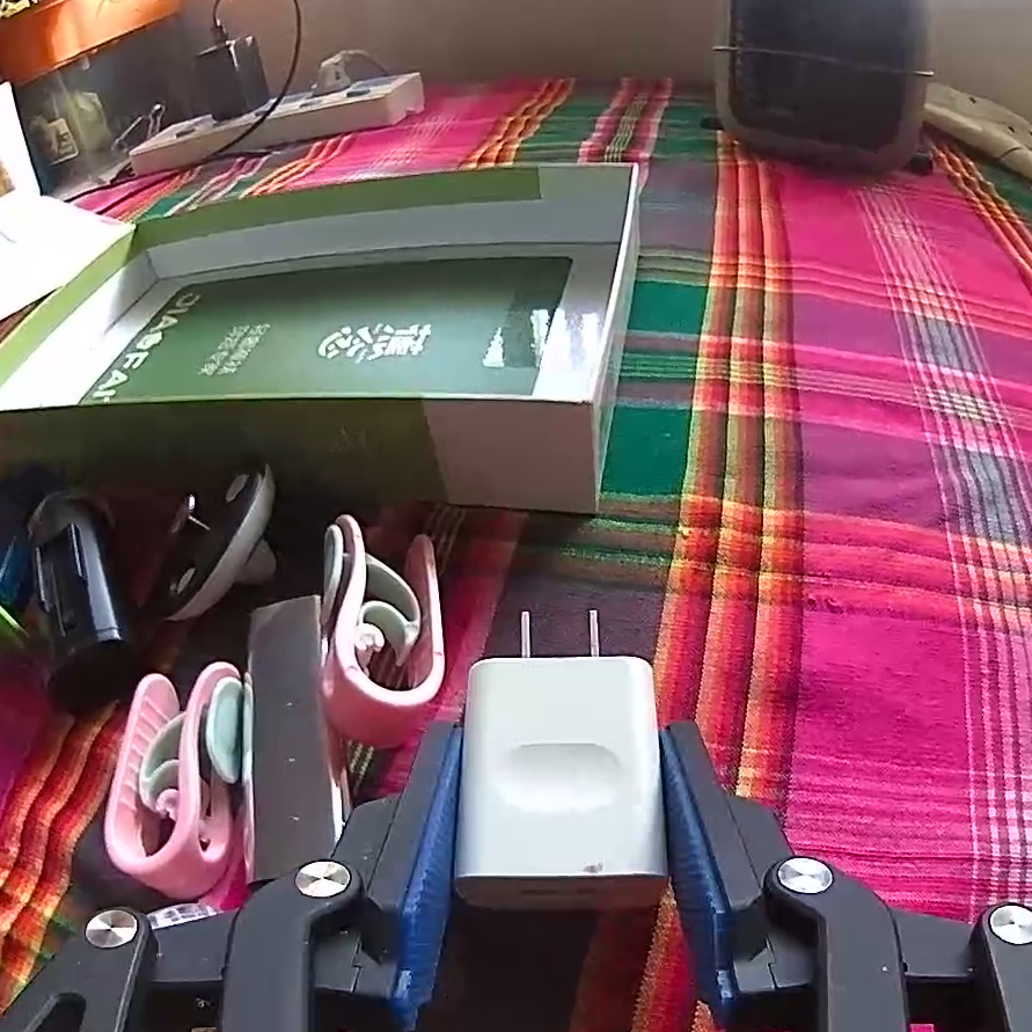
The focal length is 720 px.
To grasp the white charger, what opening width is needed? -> Something like 3.1 cm.
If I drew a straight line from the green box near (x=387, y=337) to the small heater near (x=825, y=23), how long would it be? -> Somewhere around 28.0 cm.
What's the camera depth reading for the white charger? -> 10.3 cm from the camera.
